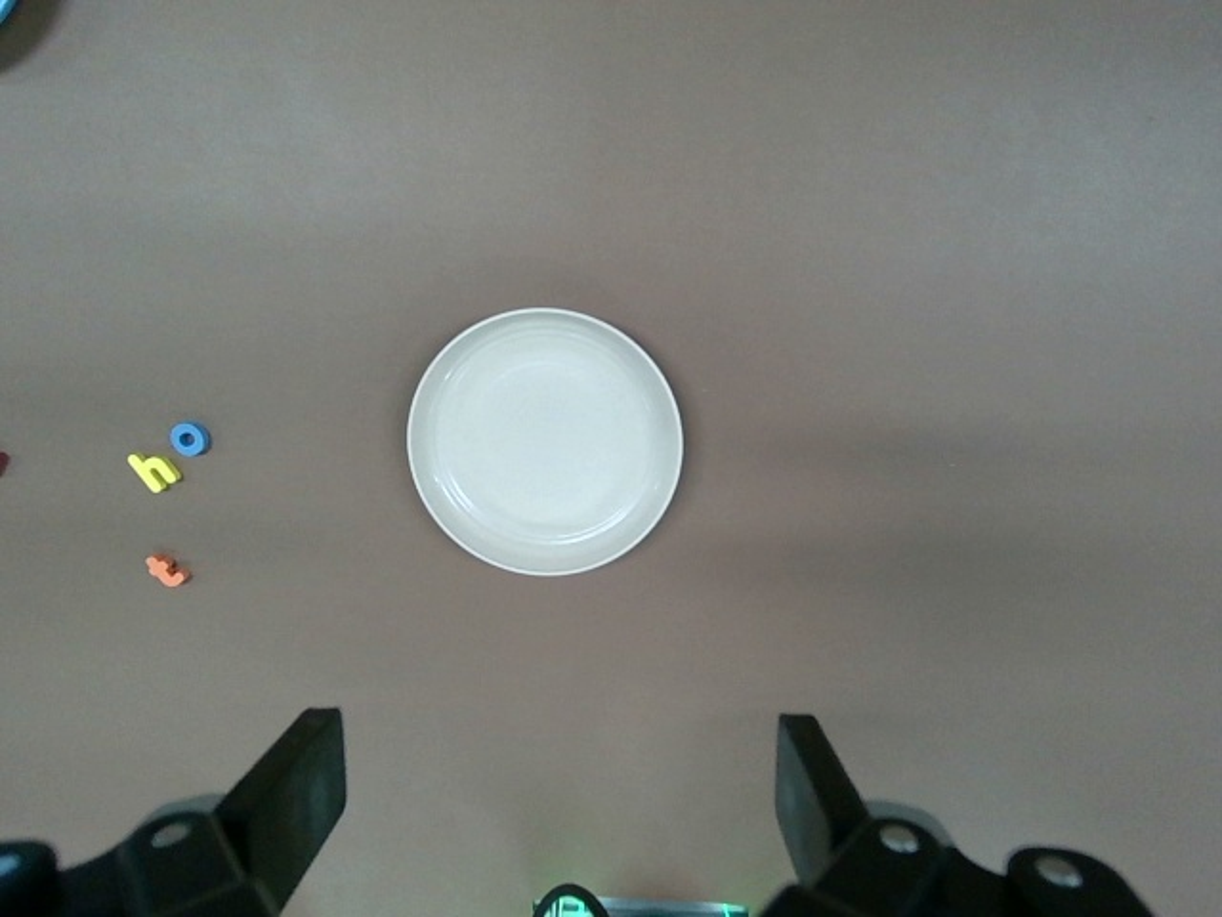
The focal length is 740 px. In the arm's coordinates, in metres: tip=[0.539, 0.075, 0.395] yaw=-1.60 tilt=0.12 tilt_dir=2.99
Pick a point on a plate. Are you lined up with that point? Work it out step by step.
Plate: at (545, 430)
Spot straight below the gripper: (603, 416)
Error right in the image ≈ -0.044 m
Error up in the image ≈ -0.010 m
Image right, in the arm's axes = (cos(yaw), sin(yaw)) = (cos(-1.60), sin(-1.60)) = (-0.029, -1.000)
Image up, in the arm's axes = (-sin(yaw), cos(yaw)) = (1.000, -0.029)
Move = error right × image right + error up × image up = -0.044 × (-0.029, -1.000) + (-0.010) × (1.000, -0.029) = (-0.009, 0.044) m
New position = tip + move = (0.539, 0.075) + (-0.009, 0.044) = (0.530, 0.119) m
Length of the move = √((-0.009)² + 0.044²) = 0.045 m
Lined up (within 0.02 m)? 0.045 ≥ 0.02, so no
